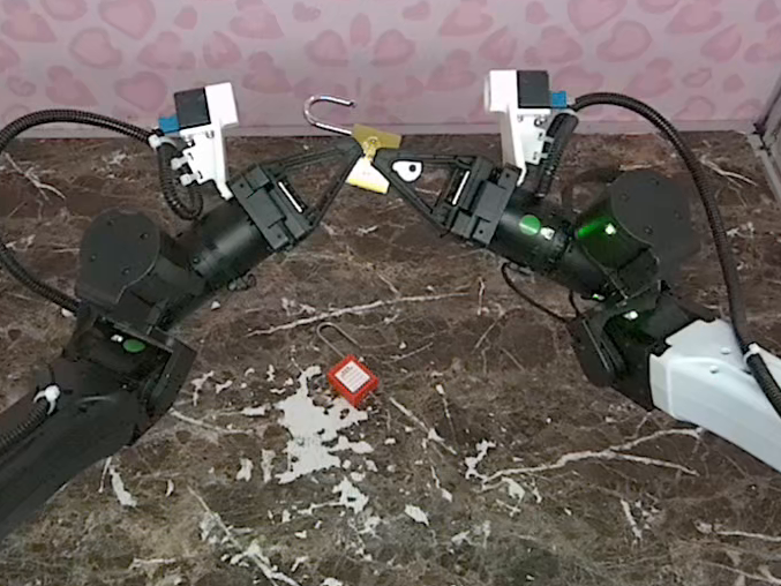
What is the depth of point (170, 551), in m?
0.86
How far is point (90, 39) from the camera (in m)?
1.14
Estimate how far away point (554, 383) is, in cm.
97.8
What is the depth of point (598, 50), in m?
1.17
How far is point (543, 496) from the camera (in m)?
0.90
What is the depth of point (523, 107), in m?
0.66
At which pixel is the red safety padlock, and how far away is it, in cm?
(351, 378), 96.0 cm
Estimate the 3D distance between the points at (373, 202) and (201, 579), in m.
0.52
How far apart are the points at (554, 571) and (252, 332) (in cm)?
41.3
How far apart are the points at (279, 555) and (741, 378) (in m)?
0.49
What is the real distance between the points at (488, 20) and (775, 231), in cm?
46.1
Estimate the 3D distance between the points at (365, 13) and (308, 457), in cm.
56.2
